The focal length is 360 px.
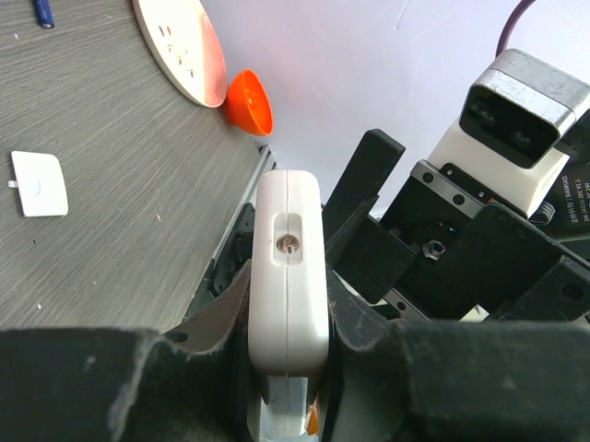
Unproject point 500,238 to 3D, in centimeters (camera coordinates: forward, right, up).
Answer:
(17.6, 10.0, -0.8)

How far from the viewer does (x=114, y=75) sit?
1.232 ft

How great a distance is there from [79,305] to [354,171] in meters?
0.237

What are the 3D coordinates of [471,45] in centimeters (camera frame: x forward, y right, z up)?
(59.9, 29.4, 29.7)

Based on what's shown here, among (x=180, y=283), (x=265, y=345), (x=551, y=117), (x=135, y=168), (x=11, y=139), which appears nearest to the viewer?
(x=265, y=345)

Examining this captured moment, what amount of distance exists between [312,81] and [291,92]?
0.045 m

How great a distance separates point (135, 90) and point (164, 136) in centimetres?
5.9

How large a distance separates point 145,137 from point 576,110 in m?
0.385

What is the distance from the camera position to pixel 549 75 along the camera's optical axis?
0.146m

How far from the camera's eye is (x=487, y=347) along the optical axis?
0.031 meters

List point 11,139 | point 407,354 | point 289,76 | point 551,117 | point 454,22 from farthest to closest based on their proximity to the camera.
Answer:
1. point 289,76
2. point 454,22
3. point 11,139
4. point 551,117
5. point 407,354

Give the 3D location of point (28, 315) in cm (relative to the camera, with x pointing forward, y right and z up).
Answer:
(24.3, -18.2, -6.3)

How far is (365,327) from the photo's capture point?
78 mm

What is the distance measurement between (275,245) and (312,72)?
64.2cm

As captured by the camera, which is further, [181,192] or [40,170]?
[181,192]

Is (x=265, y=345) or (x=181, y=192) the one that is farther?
(x=181, y=192)

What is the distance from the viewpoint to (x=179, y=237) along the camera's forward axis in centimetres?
41.9

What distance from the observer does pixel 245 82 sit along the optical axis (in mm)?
603

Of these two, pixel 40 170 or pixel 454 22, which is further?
pixel 454 22

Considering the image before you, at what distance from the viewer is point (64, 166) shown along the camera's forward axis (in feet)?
0.967

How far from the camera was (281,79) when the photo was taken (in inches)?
26.46

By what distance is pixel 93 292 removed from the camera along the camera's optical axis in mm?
295

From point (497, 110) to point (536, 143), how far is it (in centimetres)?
2.2
